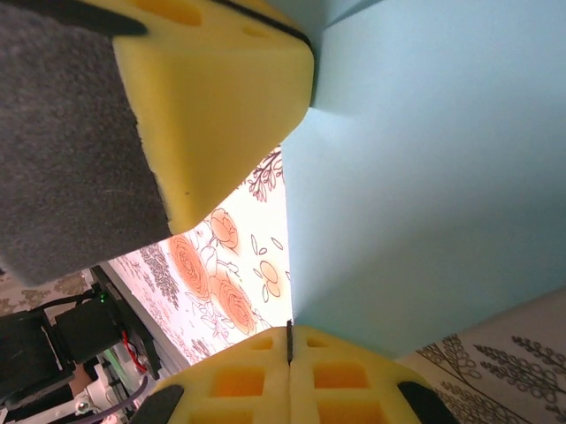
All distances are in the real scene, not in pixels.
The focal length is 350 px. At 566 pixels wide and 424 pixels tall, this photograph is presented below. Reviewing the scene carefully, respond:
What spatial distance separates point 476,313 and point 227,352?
0.166 ft

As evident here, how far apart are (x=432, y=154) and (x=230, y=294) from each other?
11.2cm

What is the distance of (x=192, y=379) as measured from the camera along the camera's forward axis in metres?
0.064

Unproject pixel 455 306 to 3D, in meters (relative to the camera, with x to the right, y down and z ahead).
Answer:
(0.032, 0.018, 0.065)

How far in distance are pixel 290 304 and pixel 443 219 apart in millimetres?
65

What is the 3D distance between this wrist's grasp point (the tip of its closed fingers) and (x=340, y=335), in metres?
0.014

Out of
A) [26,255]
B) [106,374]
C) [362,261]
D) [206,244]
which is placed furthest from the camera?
[106,374]

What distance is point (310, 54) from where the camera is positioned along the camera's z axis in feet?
0.213

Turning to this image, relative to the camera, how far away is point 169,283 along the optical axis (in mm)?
218

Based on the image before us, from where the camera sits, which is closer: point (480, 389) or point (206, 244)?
point (480, 389)

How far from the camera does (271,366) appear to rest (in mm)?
69

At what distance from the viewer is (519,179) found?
0.162 ft

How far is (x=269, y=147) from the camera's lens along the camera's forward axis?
69 mm

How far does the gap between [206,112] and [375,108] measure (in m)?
0.031

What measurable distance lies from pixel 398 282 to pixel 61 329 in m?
0.418

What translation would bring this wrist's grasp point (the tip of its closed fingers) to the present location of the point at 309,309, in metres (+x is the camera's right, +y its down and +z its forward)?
(0.006, -0.006, 0.010)

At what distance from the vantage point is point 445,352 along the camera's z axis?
71 millimetres

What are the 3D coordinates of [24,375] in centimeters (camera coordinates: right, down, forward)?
(-24.9, 15.6, 32.5)

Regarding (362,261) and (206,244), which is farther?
(206,244)

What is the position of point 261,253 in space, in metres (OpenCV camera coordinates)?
(-0.008, 0.014, 0.114)

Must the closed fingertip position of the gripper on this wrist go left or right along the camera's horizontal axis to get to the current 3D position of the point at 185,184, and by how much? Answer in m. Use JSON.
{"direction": "left", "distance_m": 0.017}

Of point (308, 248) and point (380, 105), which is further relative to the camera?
point (308, 248)

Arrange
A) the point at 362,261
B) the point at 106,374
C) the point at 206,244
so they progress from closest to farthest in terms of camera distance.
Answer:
the point at 362,261, the point at 206,244, the point at 106,374

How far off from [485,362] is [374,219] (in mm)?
34

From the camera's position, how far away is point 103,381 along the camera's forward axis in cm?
117.4

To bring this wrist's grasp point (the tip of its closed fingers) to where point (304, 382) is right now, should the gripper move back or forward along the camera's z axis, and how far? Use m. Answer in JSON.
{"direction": "back", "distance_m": 0.031}

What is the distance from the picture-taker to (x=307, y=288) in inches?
3.95
